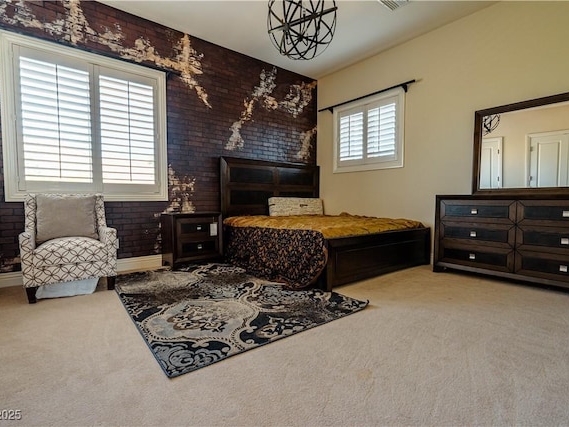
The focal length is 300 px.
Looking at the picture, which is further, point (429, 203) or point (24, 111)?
point (429, 203)

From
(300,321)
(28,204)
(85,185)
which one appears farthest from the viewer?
(85,185)

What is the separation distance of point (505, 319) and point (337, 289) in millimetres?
1323

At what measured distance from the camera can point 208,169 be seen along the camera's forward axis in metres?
4.44

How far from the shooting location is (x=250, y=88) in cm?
483

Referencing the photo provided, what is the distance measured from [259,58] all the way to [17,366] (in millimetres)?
4781

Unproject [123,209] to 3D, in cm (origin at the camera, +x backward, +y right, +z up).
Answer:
(-372, -199, 5)

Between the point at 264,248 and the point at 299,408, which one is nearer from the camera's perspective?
the point at 299,408

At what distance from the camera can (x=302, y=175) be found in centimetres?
541

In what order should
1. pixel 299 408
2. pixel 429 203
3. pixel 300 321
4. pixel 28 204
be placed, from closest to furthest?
pixel 299 408 → pixel 300 321 → pixel 28 204 → pixel 429 203

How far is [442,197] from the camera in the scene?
3.57 m

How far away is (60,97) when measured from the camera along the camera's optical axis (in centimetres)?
327

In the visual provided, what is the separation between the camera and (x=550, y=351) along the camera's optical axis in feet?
5.65

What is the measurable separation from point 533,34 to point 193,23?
13.0ft

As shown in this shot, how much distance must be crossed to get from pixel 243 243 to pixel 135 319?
1763 millimetres

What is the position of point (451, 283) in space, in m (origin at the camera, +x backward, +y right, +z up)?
(-3.16, 1.75, -0.73)

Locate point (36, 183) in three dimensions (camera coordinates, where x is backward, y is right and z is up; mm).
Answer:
(-3165, -2601, 316)

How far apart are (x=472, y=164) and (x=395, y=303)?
2.25m

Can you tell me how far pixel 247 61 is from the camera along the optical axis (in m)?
4.79

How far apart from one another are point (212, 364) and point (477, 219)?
10.2 feet

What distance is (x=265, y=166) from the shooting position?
489cm

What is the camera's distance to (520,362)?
1607 mm
